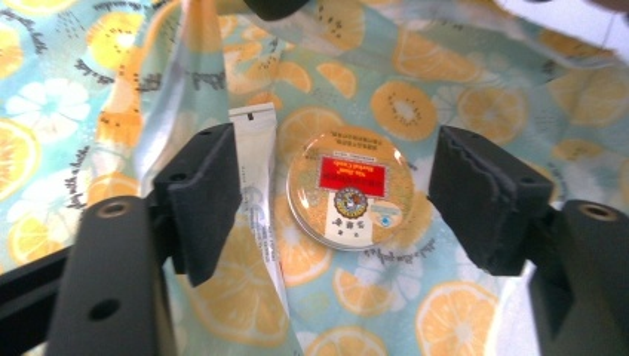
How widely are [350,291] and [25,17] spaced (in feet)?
0.844

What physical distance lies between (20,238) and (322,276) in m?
0.153

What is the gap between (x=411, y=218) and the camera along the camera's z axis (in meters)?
0.195

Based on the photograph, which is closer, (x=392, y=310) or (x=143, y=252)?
(x=143, y=252)

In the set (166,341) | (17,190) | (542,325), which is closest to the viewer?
(166,341)

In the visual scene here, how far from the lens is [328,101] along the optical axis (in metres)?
0.220

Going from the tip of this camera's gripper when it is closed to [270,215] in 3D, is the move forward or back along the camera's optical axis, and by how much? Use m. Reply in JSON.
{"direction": "forward", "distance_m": 0.072}

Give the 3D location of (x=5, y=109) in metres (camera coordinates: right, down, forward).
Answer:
(-0.175, -0.039, 0.181)

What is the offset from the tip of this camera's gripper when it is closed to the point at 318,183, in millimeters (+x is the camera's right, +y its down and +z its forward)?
(-3, 7, 66)

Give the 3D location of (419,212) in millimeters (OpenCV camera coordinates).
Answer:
(64, 21, 198)

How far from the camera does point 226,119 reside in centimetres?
14.4

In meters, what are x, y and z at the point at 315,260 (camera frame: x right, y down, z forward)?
(0.000, 0.046, 0.179)

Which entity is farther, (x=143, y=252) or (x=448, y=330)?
(x=448, y=330)

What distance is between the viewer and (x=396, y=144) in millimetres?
215

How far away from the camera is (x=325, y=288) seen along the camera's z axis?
0.176 meters

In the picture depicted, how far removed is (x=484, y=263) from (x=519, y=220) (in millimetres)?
16

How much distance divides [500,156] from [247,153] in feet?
0.444

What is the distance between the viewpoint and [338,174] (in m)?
0.177

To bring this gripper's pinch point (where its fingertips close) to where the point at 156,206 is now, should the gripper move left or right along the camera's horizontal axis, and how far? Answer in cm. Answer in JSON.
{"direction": "left", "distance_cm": 4.3}

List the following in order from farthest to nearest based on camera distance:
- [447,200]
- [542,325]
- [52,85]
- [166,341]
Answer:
[52,85] → [447,200] → [542,325] → [166,341]

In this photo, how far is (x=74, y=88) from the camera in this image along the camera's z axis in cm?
19.4

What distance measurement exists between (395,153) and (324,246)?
0.221ft

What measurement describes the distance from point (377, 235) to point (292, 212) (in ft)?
0.162

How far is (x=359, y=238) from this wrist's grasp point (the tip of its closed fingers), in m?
0.071

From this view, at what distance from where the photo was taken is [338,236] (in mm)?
165

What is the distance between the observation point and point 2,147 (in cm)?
17.5
